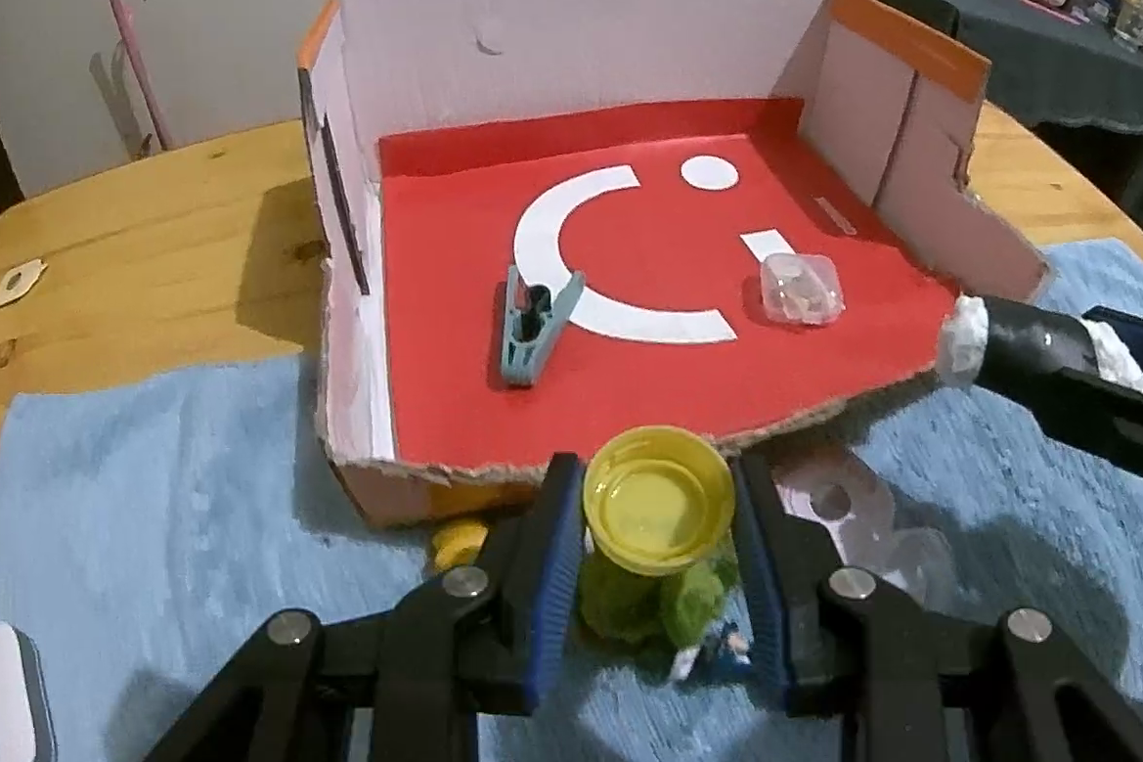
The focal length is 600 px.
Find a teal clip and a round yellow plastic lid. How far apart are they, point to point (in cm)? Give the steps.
Teal clip: at (534, 317), depth: about 22.5 cm
Round yellow plastic lid: at (658, 489), depth: about 11.8 cm
Gap across the image: about 5.8 cm
Depth gap = 22.5 - 11.8 = 10.7 cm
Straight-line distance = sqrt(gap across the image^2 + depth gap^2) = sqrt(5.8^2 + 10.7^2) = 12.2 cm
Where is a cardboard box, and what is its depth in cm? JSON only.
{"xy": [409, 74], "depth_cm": 26.7}
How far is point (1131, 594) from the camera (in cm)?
16.6
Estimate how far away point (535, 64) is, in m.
0.29
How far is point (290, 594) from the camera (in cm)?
14.8
